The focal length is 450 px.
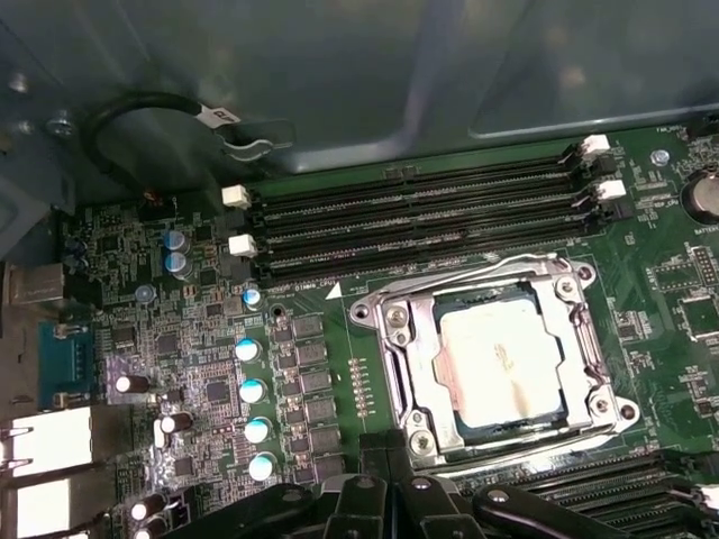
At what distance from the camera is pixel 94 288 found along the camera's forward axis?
0.170m

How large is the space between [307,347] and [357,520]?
3.24 inches

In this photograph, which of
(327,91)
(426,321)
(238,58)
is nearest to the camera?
(238,58)

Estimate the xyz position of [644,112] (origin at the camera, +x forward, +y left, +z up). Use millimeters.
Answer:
(196, -128, 72)

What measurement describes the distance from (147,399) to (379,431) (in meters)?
0.086

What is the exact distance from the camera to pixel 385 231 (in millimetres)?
182

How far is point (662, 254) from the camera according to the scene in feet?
0.619

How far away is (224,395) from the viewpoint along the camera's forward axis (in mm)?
164

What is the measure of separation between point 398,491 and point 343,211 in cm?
10.9

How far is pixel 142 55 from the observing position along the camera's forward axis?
118 millimetres

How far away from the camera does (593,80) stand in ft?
0.537

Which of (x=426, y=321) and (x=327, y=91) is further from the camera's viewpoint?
(x=426, y=321)

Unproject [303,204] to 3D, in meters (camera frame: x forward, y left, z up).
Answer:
(0.183, 0.022, 0.028)

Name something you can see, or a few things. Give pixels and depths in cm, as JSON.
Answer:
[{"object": "cpu cover", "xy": [401, 343], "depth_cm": 17.0}]

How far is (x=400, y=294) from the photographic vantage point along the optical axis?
175mm

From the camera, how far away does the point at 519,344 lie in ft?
0.551

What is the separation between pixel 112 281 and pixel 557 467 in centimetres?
18.4

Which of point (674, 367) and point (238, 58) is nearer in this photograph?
point (238, 58)
